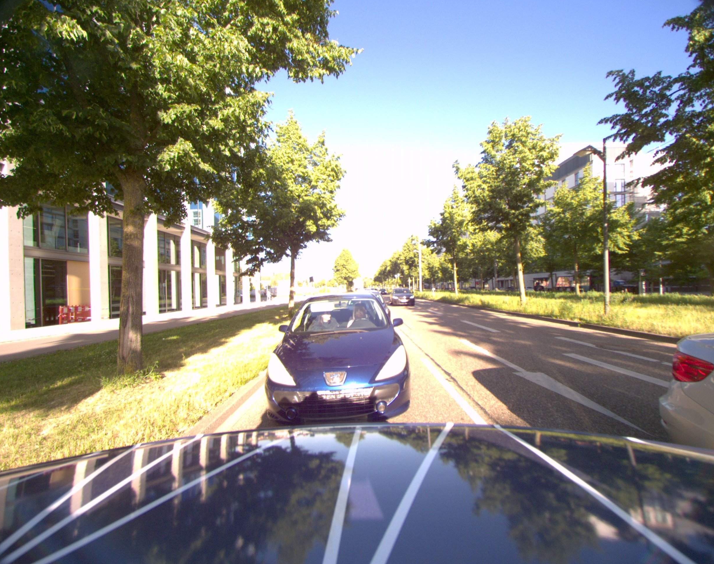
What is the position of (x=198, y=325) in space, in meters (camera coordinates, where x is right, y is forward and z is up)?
(-8.10, 13.70, -2.26)

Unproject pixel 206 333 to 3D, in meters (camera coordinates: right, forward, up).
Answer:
(-5.90, 10.50, -2.03)

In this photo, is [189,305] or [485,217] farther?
[189,305]

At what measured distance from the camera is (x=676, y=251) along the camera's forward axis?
23.2m

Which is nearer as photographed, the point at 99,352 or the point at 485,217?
the point at 99,352

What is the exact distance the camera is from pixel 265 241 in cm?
1307

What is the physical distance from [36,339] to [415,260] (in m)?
38.4

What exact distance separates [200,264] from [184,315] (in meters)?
13.3

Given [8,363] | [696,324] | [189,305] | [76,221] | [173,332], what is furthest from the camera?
[189,305]

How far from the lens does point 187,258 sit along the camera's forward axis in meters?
22.5

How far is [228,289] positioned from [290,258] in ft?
52.8

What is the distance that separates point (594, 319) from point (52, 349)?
1815cm

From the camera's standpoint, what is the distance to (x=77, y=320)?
50.1ft

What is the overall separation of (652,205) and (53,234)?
35.9m

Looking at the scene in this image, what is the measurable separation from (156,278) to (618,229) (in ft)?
118

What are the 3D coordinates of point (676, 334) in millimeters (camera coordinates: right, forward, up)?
(8070, 6590, -1319)

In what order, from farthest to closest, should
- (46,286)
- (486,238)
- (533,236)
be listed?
(486,238) > (533,236) > (46,286)

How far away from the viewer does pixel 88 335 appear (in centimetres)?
1075

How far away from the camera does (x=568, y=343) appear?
7136mm

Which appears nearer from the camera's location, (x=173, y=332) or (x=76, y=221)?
(x=76, y=221)

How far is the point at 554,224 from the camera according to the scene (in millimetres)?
25777

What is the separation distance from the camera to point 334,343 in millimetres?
3635

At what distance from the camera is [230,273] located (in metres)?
29.9
